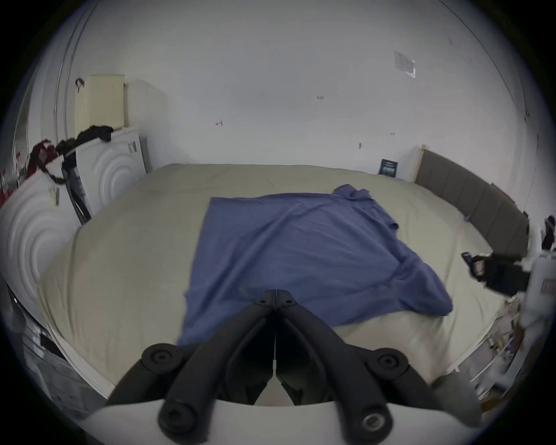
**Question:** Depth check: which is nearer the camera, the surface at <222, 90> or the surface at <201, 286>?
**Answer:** the surface at <201, 286>

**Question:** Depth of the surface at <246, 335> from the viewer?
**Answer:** 64 millimeters

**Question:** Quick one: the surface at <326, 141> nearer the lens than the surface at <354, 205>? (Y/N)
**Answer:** N

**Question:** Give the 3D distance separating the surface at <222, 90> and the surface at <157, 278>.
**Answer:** 1081 millimeters

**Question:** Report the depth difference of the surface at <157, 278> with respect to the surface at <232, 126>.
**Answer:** -645 millimeters

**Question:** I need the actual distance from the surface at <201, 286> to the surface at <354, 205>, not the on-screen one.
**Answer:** 537 millimeters

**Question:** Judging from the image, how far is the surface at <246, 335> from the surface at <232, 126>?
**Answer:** 1127 millimeters

